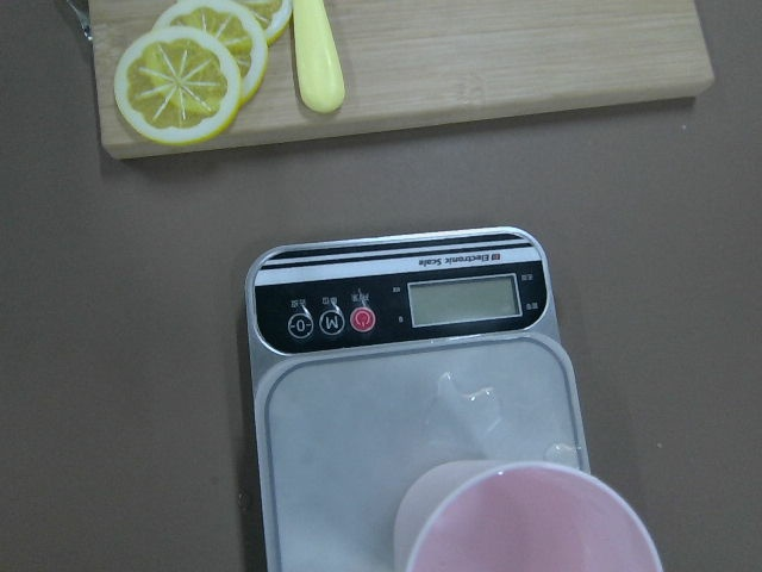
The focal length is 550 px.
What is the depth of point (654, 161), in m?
0.32
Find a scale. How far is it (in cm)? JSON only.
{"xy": [408, 356], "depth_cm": 24.6}
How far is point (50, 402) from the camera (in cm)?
25.9
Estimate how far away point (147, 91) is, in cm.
26.6
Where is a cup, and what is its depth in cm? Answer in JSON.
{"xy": [472, 515], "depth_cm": 22.9}
